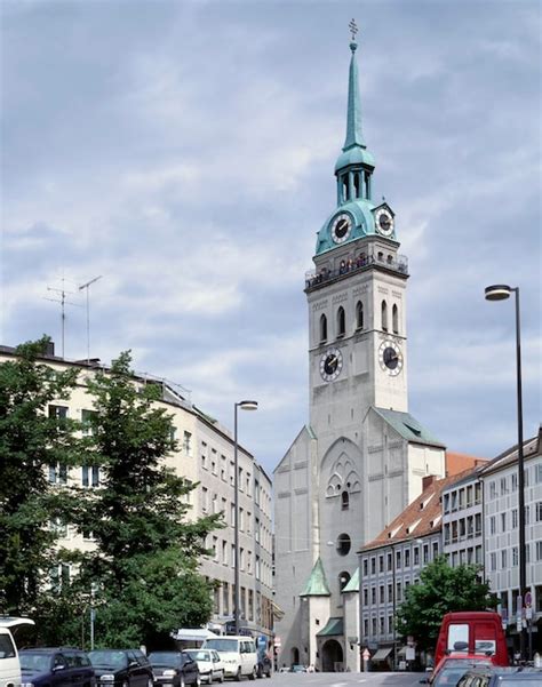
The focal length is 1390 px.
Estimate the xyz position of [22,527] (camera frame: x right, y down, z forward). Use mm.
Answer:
(-7201, 5330, 40375)

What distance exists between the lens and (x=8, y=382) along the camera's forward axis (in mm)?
41969

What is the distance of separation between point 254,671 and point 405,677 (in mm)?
8802

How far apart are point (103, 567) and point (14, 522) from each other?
19.5ft

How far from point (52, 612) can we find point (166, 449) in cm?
714

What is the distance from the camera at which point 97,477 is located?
70750mm

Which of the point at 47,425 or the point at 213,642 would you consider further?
the point at 213,642

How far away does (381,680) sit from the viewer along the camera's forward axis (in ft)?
173

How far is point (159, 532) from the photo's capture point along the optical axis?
150ft

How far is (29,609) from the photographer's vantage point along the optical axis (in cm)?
4125

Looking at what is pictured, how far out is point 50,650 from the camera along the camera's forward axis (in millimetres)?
30750

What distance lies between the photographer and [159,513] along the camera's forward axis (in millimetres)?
46094

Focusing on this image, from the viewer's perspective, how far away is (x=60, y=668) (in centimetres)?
3012

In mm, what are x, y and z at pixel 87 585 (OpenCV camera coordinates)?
(-5869, 7752, 44594)

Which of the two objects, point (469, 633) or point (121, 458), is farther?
point (121, 458)

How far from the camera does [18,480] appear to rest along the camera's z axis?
1633 inches

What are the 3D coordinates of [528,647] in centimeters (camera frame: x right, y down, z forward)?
(707, 834, 3822)

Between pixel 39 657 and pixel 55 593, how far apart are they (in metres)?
12.7

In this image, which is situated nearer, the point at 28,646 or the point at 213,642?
the point at 28,646

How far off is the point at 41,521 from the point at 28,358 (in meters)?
5.24

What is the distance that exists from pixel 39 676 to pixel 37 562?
11.3 meters

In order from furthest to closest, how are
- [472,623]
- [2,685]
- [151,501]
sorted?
[151,501] > [472,623] > [2,685]

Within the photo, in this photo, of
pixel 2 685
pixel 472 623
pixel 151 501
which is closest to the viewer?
pixel 2 685
